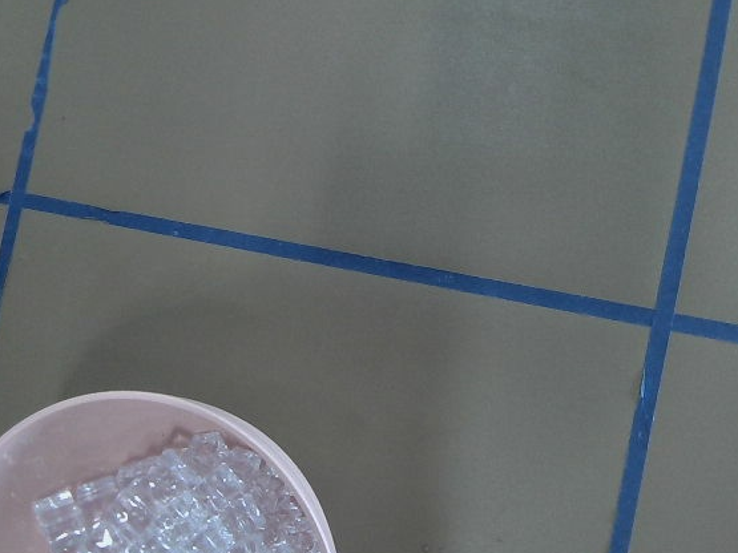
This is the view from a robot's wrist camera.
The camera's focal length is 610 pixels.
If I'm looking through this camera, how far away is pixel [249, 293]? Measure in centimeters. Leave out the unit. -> 37.5
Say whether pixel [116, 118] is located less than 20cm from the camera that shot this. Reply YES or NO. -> NO
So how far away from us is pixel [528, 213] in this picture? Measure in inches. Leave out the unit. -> 14.1
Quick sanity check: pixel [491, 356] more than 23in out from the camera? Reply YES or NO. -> NO
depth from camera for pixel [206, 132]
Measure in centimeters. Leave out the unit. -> 38.6
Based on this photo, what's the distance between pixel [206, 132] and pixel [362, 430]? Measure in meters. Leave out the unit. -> 0.208
